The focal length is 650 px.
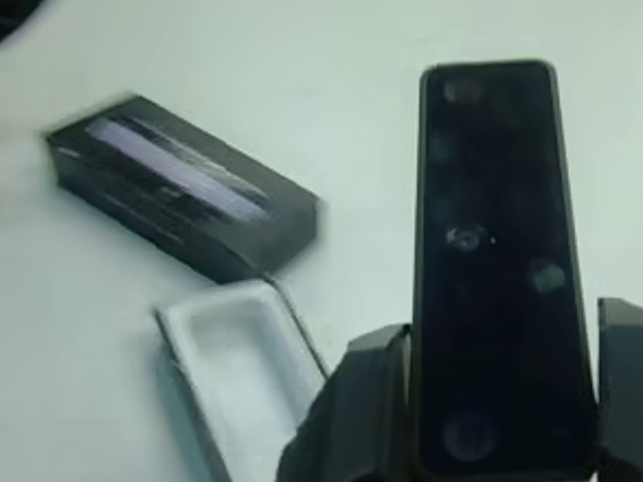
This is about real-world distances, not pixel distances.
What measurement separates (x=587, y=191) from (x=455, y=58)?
0.491ft

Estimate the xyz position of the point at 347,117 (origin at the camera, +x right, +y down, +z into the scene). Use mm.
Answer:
(17, -72, 411)

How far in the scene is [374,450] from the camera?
78 millimetres

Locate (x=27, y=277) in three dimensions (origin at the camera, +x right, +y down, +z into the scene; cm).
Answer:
(-11.6, 1.7, 30.5)

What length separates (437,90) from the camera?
128mm

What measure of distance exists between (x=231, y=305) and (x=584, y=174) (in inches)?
9.45

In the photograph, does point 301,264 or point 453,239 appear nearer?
point 453,239

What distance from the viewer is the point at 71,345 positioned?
0.920 ft

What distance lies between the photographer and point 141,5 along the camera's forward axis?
1.560ft

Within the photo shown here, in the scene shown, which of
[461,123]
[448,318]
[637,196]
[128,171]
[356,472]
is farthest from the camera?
[637,196]

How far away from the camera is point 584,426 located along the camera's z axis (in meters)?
0.08

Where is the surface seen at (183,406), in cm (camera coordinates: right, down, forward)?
(-5.2, 6.3, 26.1)

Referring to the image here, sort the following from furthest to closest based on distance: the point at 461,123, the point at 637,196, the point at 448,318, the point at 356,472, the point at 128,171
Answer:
the point at 637,196 → the point at 128,171 → the point at 461,123 → the point at 448,318 → the point at 356,472

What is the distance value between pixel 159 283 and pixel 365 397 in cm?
23.0

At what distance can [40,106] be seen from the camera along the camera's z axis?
0.39m

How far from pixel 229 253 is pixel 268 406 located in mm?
69

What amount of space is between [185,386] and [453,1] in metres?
0.41

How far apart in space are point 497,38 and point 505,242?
1.439 feet

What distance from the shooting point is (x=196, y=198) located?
30.9cm

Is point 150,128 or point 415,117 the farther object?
point 415,117

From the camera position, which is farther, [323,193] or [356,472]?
[323,193]

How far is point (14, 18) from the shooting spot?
1.039 ft

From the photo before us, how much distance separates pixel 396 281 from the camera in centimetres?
31.6
